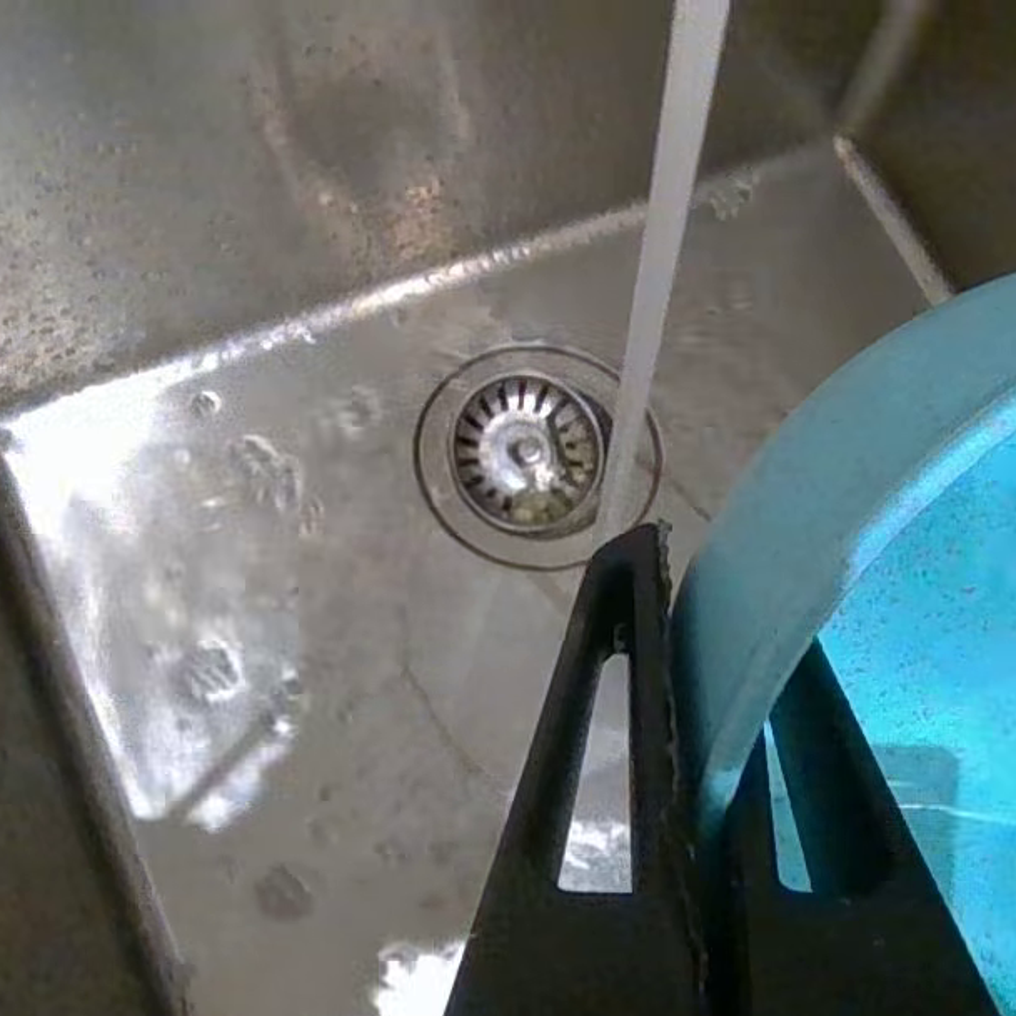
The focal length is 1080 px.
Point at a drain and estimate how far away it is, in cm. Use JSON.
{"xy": [509, 422], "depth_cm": 50.7}
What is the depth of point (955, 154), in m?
0.495
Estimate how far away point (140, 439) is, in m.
0.486
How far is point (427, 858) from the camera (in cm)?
44.4
